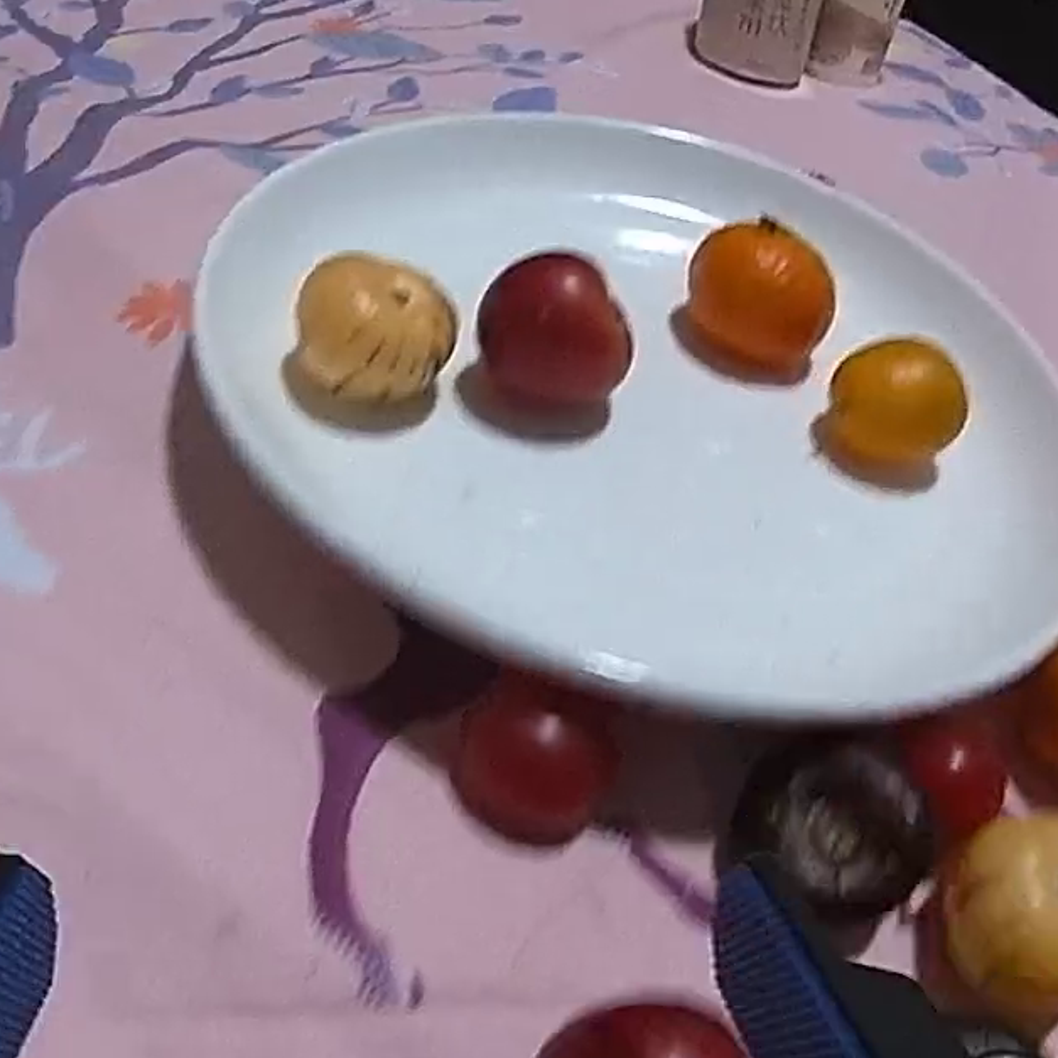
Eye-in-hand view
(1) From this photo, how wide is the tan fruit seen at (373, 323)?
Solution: That'd be about 3.9cm.
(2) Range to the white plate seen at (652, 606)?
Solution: It's about 23.1cm away.
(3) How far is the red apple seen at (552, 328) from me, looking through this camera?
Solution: It's 24.1cm away.
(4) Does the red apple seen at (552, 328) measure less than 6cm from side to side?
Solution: yes
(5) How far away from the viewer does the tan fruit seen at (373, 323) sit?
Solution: Depth: 24.3cm.
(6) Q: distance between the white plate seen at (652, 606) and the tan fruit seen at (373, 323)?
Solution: That's roughly 9.4cm.
